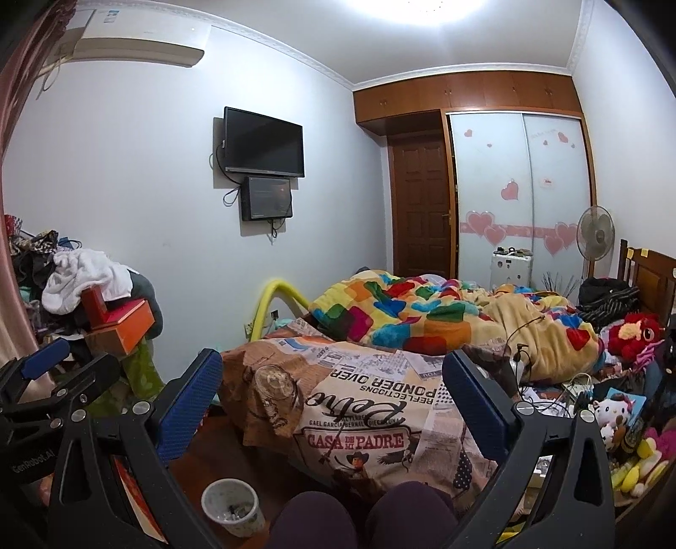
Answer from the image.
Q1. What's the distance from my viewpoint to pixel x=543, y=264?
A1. 182.6 cm

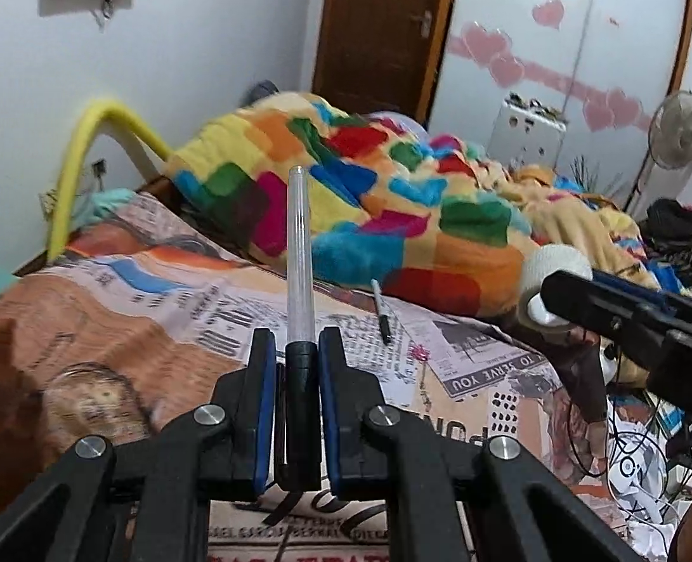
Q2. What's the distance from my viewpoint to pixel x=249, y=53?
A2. 185.8 cm

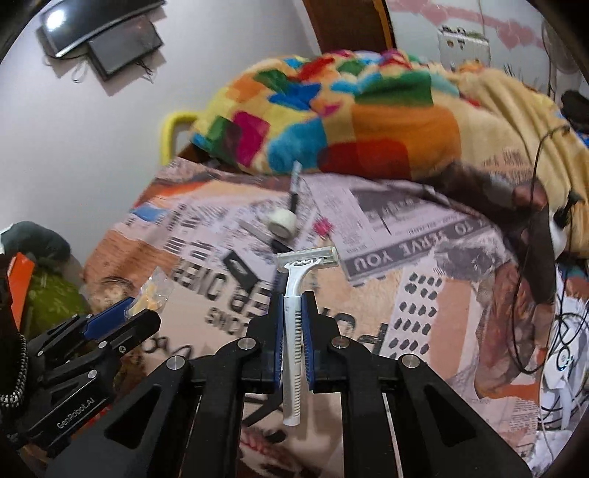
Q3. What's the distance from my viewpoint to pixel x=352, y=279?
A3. 24.1 cm

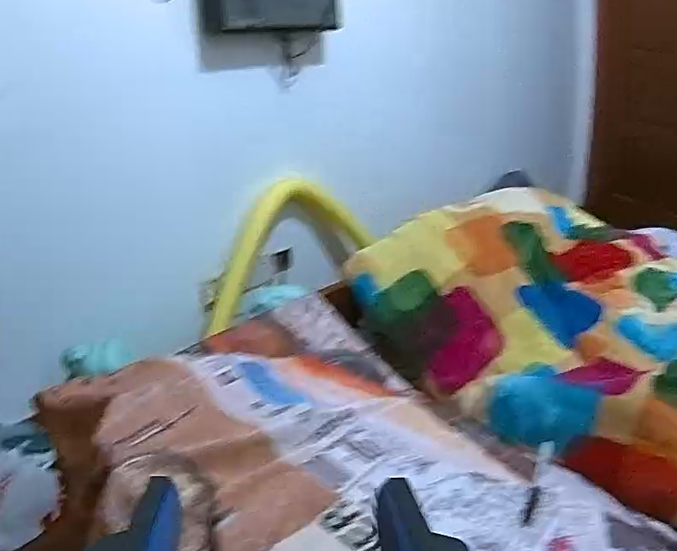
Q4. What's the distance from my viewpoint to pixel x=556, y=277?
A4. 92.9 cm

